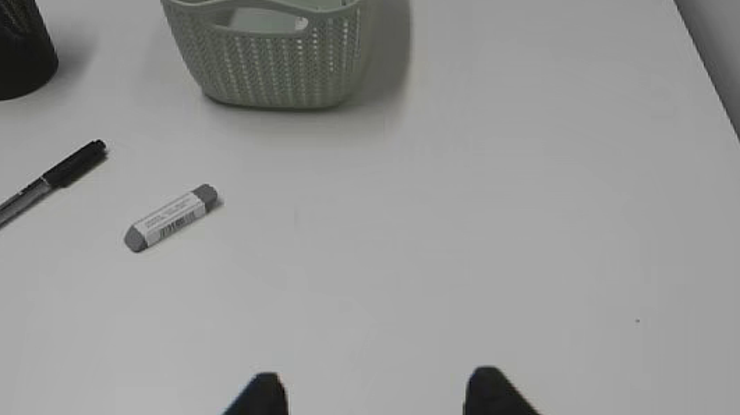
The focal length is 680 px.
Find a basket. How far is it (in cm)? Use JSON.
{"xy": [279, 41], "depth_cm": 45.9}
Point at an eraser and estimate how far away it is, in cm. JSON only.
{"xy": [190, 208], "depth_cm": 43.7}
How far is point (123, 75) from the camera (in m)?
0.537
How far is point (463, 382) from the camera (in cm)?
37.4
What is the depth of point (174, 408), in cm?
36.1
